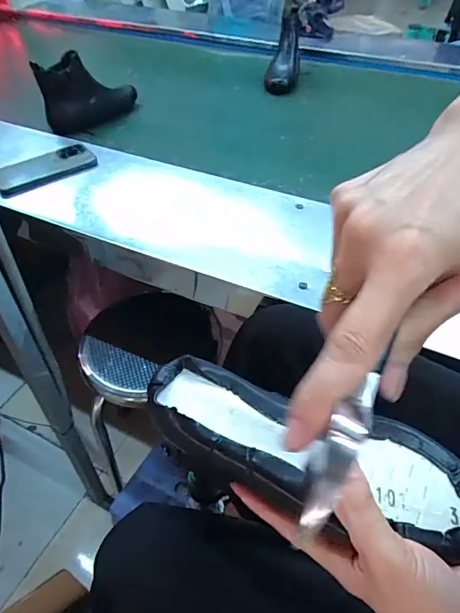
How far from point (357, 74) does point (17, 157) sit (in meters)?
0.909

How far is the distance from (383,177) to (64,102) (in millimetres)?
953

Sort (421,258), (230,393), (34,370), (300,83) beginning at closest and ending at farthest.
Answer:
1. (421,258)
2. (230,393)
3. (34,370)
4. (300,83)

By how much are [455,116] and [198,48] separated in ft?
4.440

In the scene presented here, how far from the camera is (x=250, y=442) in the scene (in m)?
0.277

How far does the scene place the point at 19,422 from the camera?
1289 millimetres

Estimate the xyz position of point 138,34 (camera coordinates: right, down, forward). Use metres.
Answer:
(-0.308, -0.911, 1.464)

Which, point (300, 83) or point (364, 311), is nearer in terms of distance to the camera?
point (364, 311)

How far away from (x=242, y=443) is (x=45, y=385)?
0.589 metres

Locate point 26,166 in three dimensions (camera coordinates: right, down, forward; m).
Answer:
(-0.361, -0.248, 0.774)

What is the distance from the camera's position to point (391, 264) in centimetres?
16.9

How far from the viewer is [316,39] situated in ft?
4.166

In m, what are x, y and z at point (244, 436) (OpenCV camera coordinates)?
(0.009, 0.084, 0.280)

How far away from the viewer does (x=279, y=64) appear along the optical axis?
1090 mm

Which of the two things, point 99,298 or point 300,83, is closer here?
point 99,298

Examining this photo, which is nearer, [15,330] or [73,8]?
[15,330]

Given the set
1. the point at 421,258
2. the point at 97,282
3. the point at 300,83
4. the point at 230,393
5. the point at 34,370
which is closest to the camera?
the point at 421,258

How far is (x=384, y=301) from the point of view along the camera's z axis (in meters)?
0.167

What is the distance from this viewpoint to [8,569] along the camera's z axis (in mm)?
1013

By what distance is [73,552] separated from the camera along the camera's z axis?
1.054 meters

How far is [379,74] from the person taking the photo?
3.929 feet

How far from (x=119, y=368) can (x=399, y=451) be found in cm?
63.1

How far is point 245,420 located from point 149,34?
1541mm
